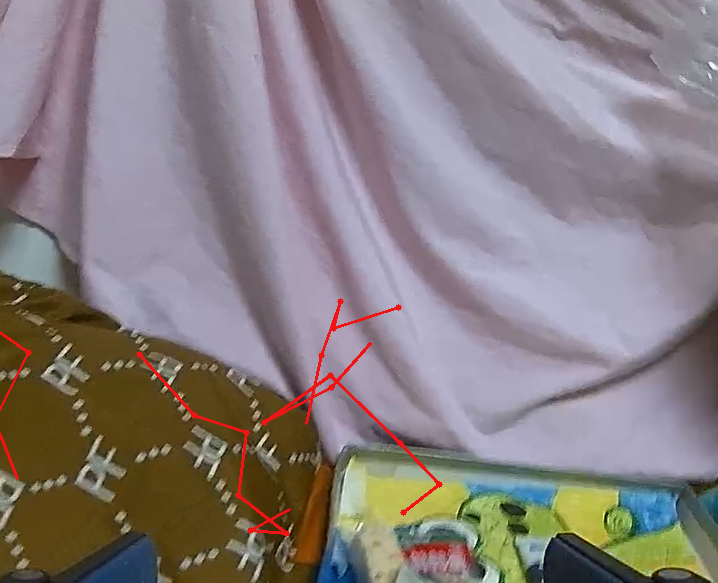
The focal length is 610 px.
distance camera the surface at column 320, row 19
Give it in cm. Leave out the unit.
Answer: 51.9
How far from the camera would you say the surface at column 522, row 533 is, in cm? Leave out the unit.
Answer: 46.8
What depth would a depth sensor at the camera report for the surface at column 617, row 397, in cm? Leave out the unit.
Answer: 56.2
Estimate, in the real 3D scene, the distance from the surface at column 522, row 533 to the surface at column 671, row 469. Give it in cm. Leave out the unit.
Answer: 19.6
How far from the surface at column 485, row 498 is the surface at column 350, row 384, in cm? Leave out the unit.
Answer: 15.7
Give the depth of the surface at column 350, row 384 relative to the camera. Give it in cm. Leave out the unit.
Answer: 52.2
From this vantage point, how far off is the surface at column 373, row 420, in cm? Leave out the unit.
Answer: 52.4
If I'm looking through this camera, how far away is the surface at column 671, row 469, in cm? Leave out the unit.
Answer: 53.8
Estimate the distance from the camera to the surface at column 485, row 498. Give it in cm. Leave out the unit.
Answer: 50.4
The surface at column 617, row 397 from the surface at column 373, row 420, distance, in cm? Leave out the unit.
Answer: 24.9
